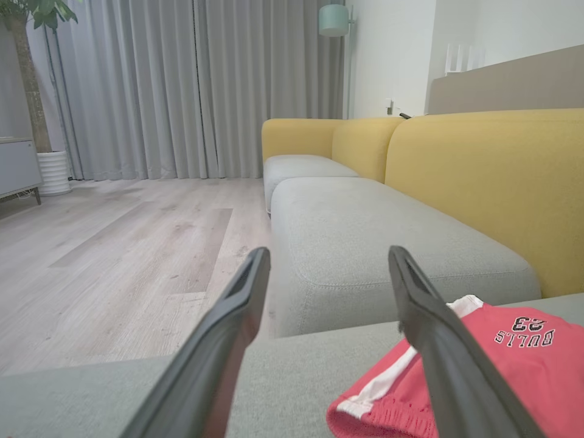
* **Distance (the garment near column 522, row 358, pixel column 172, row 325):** 0.949 m
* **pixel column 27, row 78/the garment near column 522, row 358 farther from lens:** pixel column 27, row 78
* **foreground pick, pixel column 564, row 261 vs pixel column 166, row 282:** pixel column 564, row 261
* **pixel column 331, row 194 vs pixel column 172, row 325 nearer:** pixel column 172, row 325
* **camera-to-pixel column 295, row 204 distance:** 1.032 m
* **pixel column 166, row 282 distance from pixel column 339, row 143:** 1.697 m
